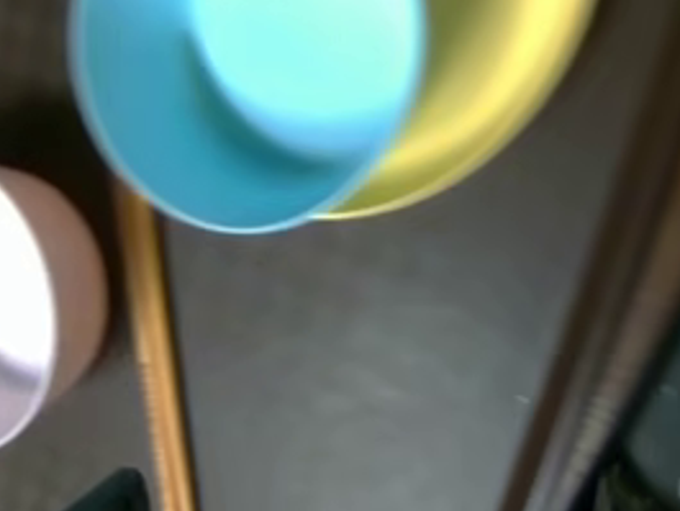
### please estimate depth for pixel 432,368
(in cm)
29.8

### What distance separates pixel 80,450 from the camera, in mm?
369

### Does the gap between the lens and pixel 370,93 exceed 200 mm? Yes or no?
Yes.

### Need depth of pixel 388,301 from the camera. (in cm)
30.1

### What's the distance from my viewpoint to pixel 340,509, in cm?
32.2

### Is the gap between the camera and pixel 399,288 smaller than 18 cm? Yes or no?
No.

